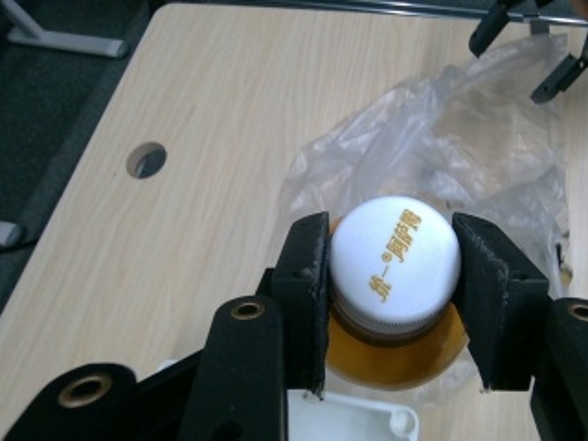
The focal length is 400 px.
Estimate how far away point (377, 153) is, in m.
0.335
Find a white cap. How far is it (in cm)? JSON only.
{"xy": [395, 245], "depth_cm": 8.7}
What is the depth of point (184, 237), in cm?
41.9
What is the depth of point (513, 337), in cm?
7.4
